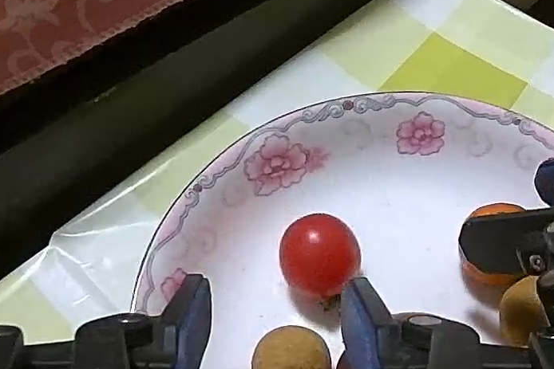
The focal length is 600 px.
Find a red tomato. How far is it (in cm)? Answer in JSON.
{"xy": [318, 248], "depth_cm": 19.3}
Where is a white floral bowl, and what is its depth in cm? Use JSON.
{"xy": [401, 165], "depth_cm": 23.2}
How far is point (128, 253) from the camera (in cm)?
22.0
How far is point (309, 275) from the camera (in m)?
0.192
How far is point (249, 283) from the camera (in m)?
0.208
